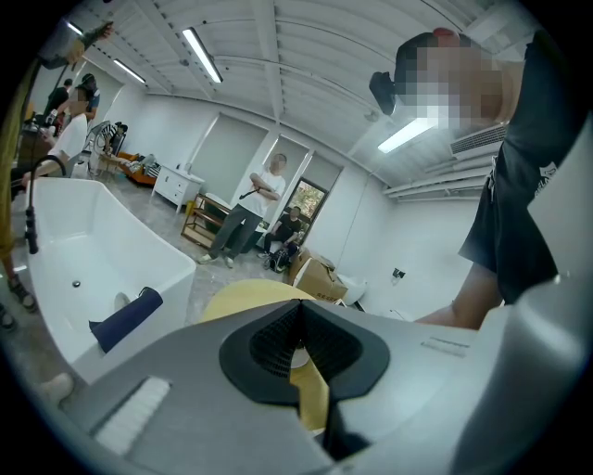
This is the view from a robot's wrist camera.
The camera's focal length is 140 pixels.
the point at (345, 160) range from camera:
291.7 centimeters
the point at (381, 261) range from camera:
262.8 centimeters
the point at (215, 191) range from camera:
291.4 centimeters
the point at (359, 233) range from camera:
305.0 centimeters
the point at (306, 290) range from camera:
188.5 centimeters
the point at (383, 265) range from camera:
252.4 centimeters
